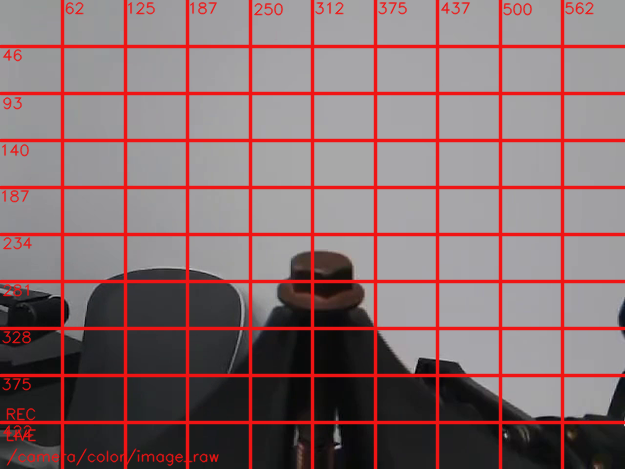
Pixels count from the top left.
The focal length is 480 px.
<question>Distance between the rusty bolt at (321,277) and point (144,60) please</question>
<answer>about 46.2 inches</answer>
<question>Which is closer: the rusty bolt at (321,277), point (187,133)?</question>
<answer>the rusty bolt at (321,277)</answer>
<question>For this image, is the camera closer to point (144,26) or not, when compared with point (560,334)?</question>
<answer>nope</answer>
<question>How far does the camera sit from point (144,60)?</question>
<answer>about 44.8 inches</answer>
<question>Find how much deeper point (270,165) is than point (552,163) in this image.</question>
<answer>about 10.2 inches</answer>
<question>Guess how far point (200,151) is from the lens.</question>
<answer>about 40.5 inches</answer>
